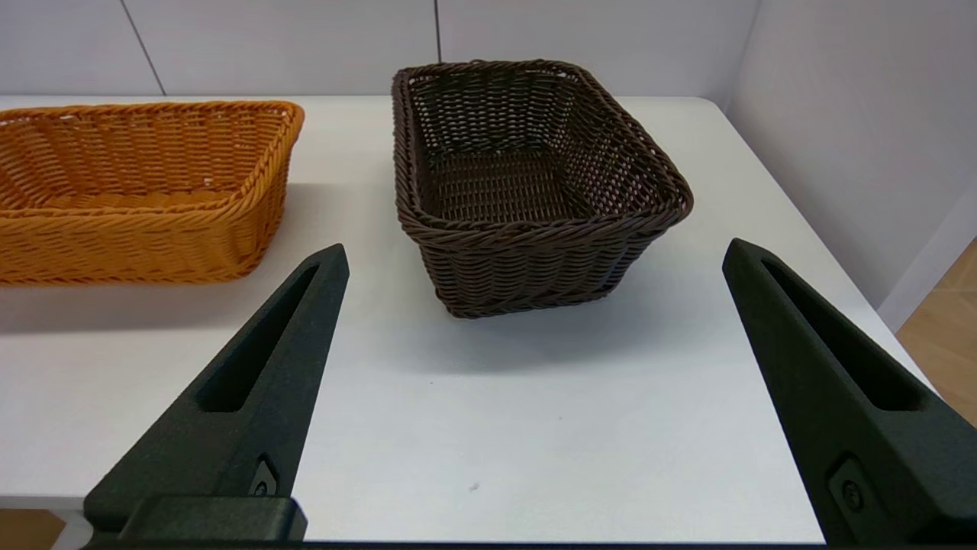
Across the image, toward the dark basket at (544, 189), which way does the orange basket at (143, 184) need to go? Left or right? right
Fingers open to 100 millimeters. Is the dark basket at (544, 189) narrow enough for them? nope
